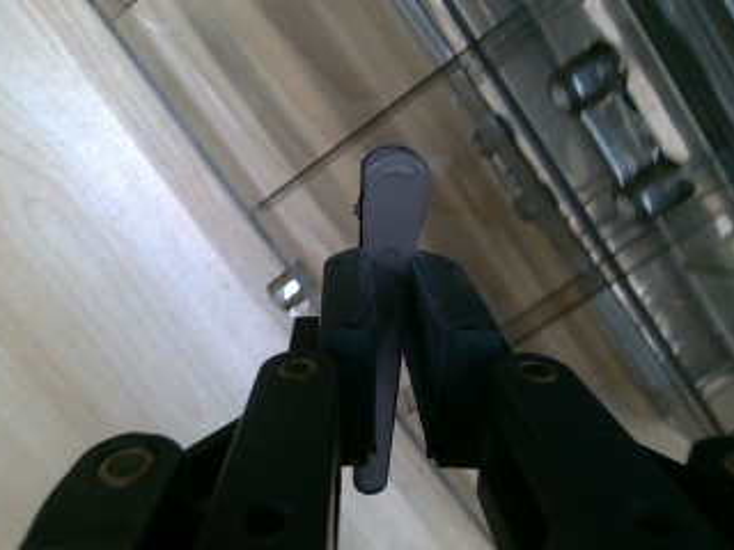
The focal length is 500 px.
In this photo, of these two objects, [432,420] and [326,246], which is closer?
[432,420]

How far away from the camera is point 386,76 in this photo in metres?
0.180

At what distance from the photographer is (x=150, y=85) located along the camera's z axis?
17.8 cm

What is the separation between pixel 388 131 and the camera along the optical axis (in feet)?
0.599

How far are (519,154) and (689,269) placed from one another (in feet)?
0.258

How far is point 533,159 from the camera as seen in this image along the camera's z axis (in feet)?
0.609

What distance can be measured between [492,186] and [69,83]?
159mm

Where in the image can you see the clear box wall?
[574, 230]

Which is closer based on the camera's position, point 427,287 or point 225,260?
point 427,287

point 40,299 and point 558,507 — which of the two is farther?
point 40,299

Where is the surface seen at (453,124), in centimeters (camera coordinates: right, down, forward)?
(3.1, -5.5, 18.3)

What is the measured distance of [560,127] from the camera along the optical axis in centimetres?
18.4

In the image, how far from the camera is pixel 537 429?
0.198ft

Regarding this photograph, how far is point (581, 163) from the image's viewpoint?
0.611 ft

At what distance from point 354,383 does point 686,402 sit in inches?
7.13

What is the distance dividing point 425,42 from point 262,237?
92mm

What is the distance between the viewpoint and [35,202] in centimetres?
18.2

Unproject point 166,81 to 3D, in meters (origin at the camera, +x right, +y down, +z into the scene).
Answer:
(-0.073, -0.071, 0.178)
